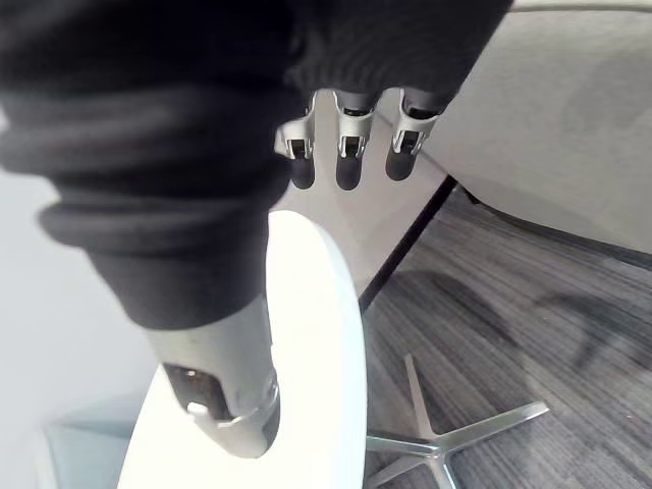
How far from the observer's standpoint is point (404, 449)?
0.56 m

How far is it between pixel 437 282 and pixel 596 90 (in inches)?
27.39

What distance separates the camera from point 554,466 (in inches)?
20.85

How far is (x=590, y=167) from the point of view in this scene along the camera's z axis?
13.44 inches

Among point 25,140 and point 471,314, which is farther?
point 471,314

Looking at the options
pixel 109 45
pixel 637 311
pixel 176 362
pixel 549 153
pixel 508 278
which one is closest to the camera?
pixel 109 45

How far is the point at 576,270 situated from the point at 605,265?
4.8 centimetres

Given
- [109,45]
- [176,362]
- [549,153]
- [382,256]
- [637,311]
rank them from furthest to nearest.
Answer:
[382,256], [637,311], [549,153], [176,362], [109,45]

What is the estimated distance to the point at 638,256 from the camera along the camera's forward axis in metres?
0.56

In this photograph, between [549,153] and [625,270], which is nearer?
[549,153]

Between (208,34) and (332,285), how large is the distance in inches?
9.46

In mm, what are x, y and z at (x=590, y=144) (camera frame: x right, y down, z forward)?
(272, -109, 306)

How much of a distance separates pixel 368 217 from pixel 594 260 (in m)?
0.50

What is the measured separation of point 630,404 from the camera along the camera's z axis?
486 mm

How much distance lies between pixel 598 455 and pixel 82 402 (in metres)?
1.17

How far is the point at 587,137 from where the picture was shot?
29.8 centimetres

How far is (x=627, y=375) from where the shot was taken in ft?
1.66

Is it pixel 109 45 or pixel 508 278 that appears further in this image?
pixel 508 278

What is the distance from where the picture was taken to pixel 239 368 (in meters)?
0.06

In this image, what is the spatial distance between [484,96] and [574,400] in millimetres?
559

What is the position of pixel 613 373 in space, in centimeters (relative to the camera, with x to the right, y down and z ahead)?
(50.8, 20.5, 52.1)

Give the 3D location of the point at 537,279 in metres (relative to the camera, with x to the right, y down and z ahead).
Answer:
(0.490, 0.057, 0.687)

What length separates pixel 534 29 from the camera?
0.22 m
